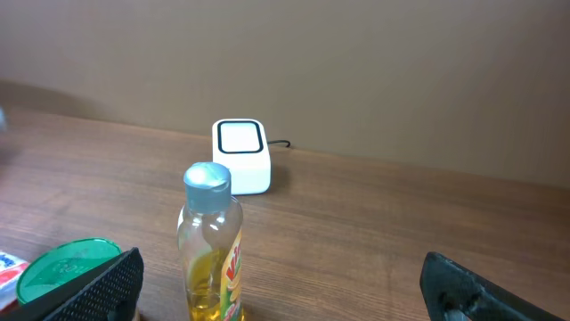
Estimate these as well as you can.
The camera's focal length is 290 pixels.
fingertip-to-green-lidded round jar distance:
20.7 centimeters
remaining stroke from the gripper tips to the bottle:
8.8 centimeters
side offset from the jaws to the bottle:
4.9 centimeters left
